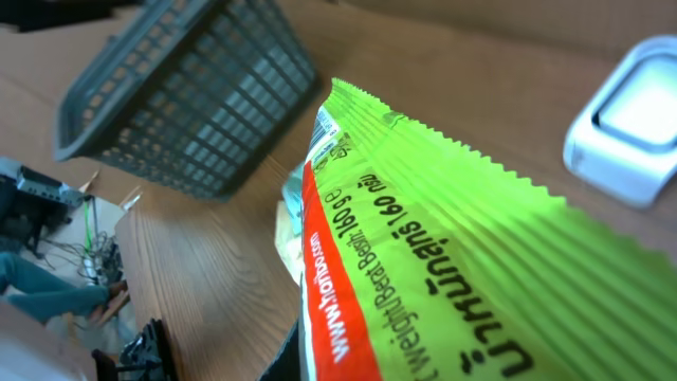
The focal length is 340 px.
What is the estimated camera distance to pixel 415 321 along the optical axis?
61 millimetres

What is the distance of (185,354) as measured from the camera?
1.868 feet

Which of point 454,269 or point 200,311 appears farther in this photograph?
point 200,311

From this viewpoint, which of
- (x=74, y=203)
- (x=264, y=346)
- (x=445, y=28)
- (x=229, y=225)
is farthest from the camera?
(x=74, y=203)

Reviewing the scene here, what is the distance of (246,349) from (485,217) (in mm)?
520

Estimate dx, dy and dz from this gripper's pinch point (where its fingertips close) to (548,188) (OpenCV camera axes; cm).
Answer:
(24.3, -3.5, 29.4)

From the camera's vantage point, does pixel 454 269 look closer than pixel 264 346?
Yes

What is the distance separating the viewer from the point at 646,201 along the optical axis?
0.32 metres

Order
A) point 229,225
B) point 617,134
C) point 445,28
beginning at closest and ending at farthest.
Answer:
1. point 617,134
2. point 445,28
3. point 229,225

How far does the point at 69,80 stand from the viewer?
2.337 ft

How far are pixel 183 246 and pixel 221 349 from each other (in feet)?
0.86

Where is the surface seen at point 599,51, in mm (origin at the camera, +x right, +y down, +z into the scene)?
(330, -172, 424)

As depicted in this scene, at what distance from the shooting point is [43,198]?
3339 millimetres

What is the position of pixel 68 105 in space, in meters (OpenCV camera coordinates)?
(-0.501, -0.157, 0.637)

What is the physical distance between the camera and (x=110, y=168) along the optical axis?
2.784 ft

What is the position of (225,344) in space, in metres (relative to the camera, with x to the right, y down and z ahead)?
(-0.171, 0.242, 0.532)

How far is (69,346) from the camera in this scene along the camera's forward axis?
39.8 centimetres

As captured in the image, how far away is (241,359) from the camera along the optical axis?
1.652 ft

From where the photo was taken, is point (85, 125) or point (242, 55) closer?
point (242, 55)

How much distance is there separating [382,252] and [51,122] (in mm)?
920

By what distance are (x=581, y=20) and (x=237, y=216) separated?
603 mm

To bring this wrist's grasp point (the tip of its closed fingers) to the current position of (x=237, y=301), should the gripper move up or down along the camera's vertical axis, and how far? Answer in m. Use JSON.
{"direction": "down", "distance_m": 0.149}

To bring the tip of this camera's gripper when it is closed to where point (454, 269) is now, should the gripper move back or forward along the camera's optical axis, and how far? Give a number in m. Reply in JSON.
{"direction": "back", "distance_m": 0.029}

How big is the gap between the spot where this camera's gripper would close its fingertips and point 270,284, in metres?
0.47

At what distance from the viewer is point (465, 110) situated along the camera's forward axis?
495 mm

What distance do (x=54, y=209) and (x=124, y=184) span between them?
3436 mm

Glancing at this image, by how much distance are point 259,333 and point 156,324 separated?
9.60 inches
